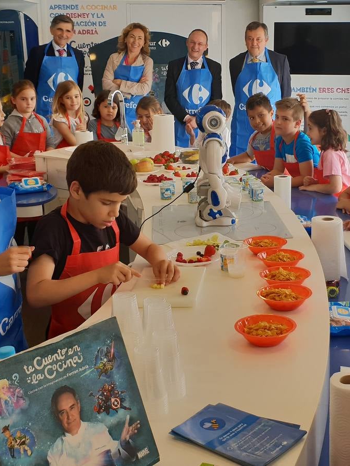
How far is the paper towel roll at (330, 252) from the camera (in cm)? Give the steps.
Edge pixels: (325, 215), (330, 281)
Real span ≈ 26.6 cm
Apparent span = √((330 - 325)² + (281 - 215)²) = 66 px
Focal length ≈ 690 px
Distance = focal length · real span / apparent span = 690 · 26.6 / 66 = 278.1 cm
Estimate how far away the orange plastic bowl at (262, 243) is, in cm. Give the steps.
Edge pixels: (248, 248), (285, 238)
Real span ≈ 15.6 cm
Apparent span = √((285 - 248)² + (248 - 238)²) = 38 px
Distance = focal length · real span / apparent span = 690 · 15.6 / 38 = 283.3 cm
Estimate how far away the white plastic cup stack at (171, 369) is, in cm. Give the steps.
Edge pixels: (163, 331), (174, 400)
Real span ≈ 17.2 cm
Apparent span = √((174 - 163)² + (400 - 331)²) = 70 px
Distance = focal length · real span / apparent span = 690 · 17.2 / 70 = 169.5 cm
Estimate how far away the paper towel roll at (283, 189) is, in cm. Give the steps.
Edge pixels: (286, 175), (286, 208)
Real span ≈ 17.5 cm
Apparent span = 208 - 175 = 33 px
Distance = focal length · real span / apparent span = 690 · 17.5 / 33 = 365.9 cm
